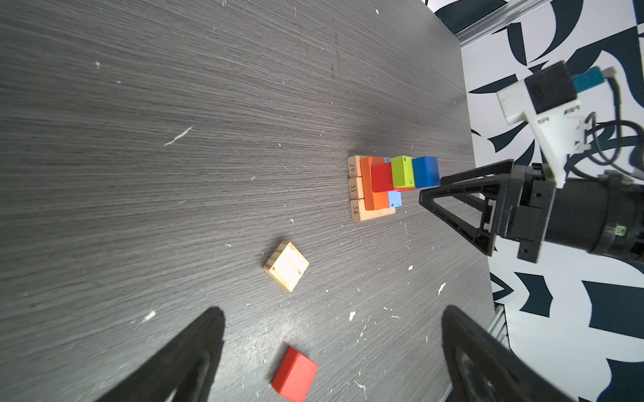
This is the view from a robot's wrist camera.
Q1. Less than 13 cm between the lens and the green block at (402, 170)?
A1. No.

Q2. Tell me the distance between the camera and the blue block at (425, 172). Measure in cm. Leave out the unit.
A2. 22.9

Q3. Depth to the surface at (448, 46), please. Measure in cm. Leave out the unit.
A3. 56.6

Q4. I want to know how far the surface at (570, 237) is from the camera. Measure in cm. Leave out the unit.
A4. 17.9

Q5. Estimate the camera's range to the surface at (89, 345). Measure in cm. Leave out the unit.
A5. 12.8

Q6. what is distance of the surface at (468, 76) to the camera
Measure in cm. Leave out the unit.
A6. 66.2

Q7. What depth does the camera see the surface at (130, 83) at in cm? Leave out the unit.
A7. 15.2

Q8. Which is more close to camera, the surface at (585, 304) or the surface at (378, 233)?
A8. surface at (378, 233)

